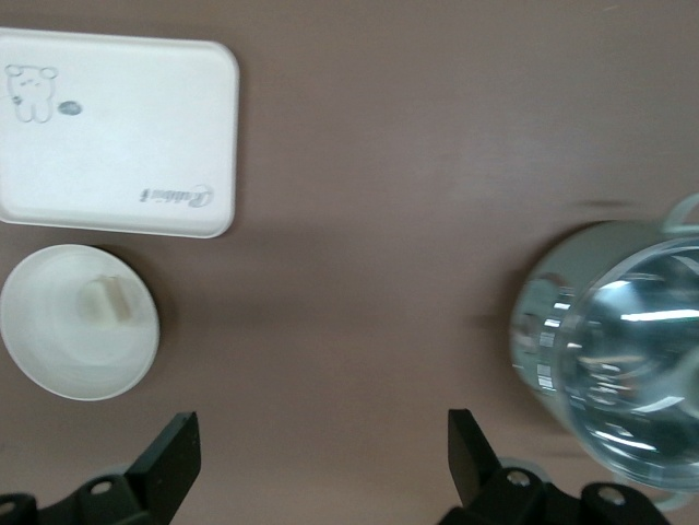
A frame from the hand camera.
depth from camera for the surface at (226,432)
55.2 centimetres.
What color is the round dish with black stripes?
It's plain white, without stripes.
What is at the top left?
A white rectangular board or tray with a bear drawing.
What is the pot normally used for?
Cooking food.
